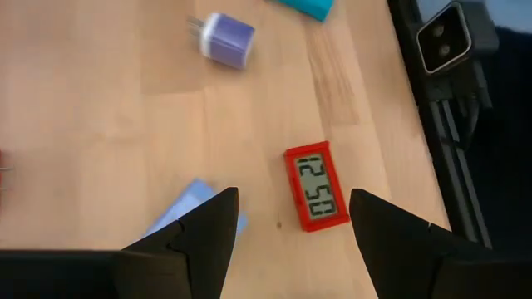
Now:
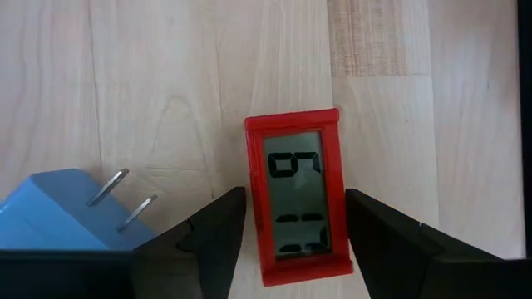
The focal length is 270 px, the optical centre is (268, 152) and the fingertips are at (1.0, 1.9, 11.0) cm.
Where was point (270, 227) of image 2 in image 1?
[305, 202]
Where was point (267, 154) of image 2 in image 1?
[298, 166]
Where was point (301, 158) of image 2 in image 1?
[314, 167]
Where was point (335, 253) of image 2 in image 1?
[340, 214]
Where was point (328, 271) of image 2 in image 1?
[337, 222]
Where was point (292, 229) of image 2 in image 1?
[316, 203]
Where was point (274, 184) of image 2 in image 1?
[303, 181]
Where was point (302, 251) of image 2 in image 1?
[323, 214]
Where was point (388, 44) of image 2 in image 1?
[349, 110]
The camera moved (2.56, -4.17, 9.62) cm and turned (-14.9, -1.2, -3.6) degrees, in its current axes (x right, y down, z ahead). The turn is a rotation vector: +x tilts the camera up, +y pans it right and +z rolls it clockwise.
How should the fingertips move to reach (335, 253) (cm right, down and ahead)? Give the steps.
Match in image 1: (340, 214)
Lens distortion: small
With the camera's turn undone = (340, 214) rotated by (14.9, 1.2, 3.6) degrees = (342, 147)
Shift in y = 147 - 253 = -106 px
Pixels from centre = 147 - 152 = -5 px
Depth = (focal length × move down - pixels from centre × move ahead) / shift = (270 × (-4.17) - (-5) × 9.62) / (-106) = (-1125.9 - (-48.1)) / (-106) = -1077.8 / (-106) = 10.2 cm
Right of the camera = (x - centre x) × depth / focal length = (335 - 268) × 10.2 / 270 = 2.5 cm
Down from the camera = (y - centre y) × depth / focal length = (253 - 152) × 10.2 / 270 = 3.8 cm
From the fingertips = (right, down, depth) - fingertips = (2.5, 3.8, 10.2) - (1.0, 1.9, 11.0) = (1.5, 1.9, -0.8) cm
Between the fingers? maybe
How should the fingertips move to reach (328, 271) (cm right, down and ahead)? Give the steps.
Match in image 1: (337, 222)
Lens distortion: small
With the camera's turn undone = (337, 222) rotated by (14.9, 1.2, 3.6) degrees = (338, 155)
Shift in y = 155 - 271 = -116 px
Pixels from centre = 155 - 152 = 3 px
Depth = (focal length × move down - pixels from centre × move ahead) / shift = (270 × (-4.17) - 3 × 9.62) / (-116) = (-1125.9 - 28.86) / (-116) = -1154.76 / (-116) = 10.0 cm
Right of the camera = (x - centre x) × depth / focal length = (328 - 268) × 10.0 / 270 = 2.2 cm
Down from the camera = (y - centre y) × depth / focal length = (271 - 152) × 10.0 / 270 = 4.4 cm
From the fingertips = (right, down, depth) - fingertips = (2.2, 4.4, 10.0) - (1.0, 1.9, 11.0) = (1.2, 2.5, -1.0) cm
Between the fingers? no
